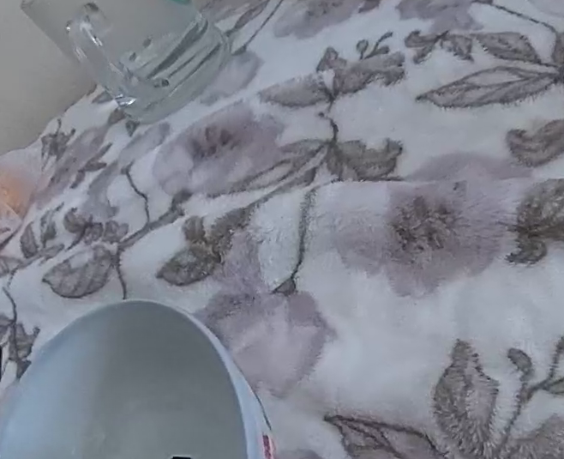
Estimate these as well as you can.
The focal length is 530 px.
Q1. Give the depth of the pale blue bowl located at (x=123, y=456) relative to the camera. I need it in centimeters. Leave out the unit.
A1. 15.7

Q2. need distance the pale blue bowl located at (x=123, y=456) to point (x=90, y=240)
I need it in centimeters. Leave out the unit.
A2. 15.5

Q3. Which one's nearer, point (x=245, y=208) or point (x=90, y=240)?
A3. point (x=245, y=208)

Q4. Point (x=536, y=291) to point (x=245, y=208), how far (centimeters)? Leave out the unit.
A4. 11.8

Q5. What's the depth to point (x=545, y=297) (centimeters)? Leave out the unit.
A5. 14.2

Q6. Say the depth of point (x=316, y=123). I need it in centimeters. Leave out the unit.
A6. 23.8

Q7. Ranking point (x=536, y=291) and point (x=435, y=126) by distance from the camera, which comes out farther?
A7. point (x=435, y=126)

